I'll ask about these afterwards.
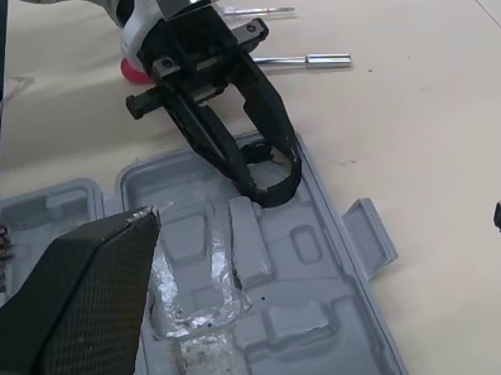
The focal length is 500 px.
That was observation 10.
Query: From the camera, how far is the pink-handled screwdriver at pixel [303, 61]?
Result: 38.3 centimetres
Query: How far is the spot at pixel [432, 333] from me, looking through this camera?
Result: 25.7 centimetres
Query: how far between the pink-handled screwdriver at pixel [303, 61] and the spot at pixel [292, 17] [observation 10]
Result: 6.3 centimetres
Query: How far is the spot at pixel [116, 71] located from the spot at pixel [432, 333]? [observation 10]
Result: 30.0 centimetres
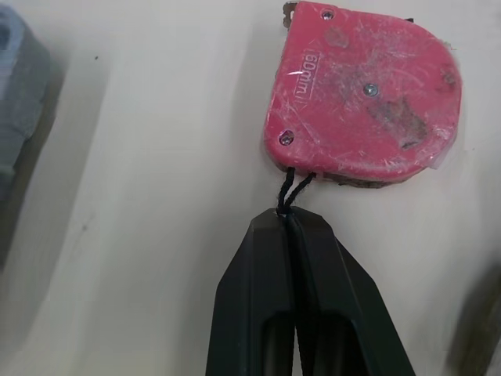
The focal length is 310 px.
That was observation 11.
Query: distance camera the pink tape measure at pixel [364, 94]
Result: 9.6 centimetres
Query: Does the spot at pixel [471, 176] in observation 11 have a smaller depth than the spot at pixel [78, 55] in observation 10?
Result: yes
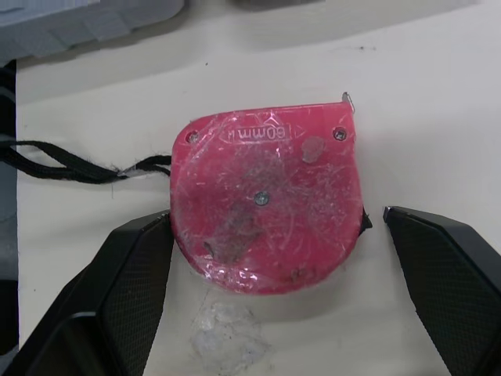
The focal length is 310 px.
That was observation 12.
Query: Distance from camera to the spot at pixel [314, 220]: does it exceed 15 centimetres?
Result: no
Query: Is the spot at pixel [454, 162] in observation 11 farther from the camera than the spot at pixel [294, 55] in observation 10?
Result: no
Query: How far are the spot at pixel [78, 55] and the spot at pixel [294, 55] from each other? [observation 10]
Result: 18.0 centimetres
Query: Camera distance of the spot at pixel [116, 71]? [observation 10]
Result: 40.0 centimetres
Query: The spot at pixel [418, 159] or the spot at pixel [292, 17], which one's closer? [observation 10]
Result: the spot at pixel [418, 159]
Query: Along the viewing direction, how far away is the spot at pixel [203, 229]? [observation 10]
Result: 29.8 centimetres
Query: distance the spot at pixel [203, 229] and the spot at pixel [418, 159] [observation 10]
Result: 14.8 centimetres
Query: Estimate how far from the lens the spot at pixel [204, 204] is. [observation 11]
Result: 10.8 centimetres
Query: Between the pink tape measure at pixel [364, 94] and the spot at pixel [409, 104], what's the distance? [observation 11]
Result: 1.4 centimetres
